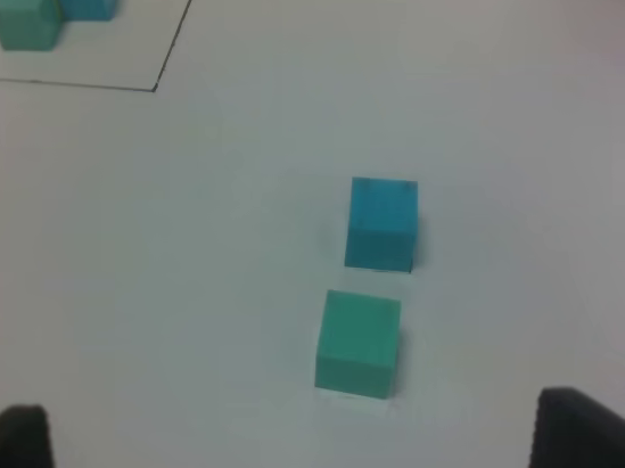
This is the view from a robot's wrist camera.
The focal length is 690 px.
With y measured upward from the image's bottom edge, is the y of the teal-green cube located at x=360, y=327 greater than the y of the blue block located at x=383, y=213?
no

In standard image coordinates, where y grows downward, which of the teal-green cube located at x=360, y=327 or the blue block located at x=383, y=213 has the larger y value?
the teal-green cube

